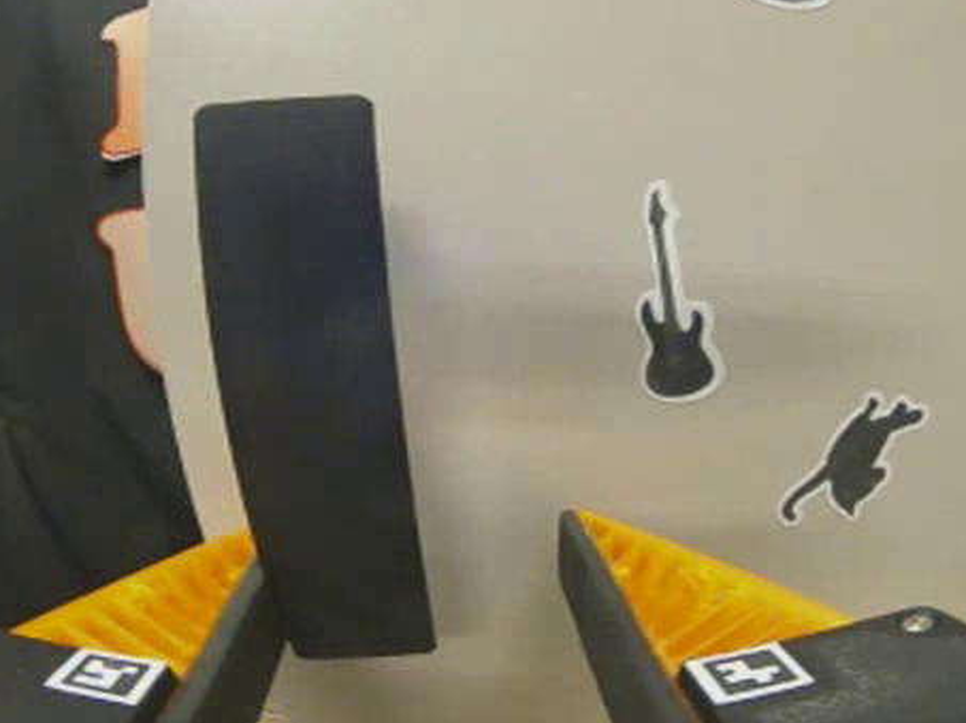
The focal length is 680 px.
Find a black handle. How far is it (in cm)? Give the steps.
Location: (310, 374)
Edge pixels: (220, 390), (396, 370)
Apparent span = sqrt((396 - 220)^2 + (390 - 370)^2) = 177 px
Actual span ≈ 3.2 cm
Distance from the camera = focal length * actual span / apparent span = 680 * 3.2 / 177 = 12.3 cm
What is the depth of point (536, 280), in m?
0.151
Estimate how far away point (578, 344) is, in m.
0.152
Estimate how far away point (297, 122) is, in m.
0.114
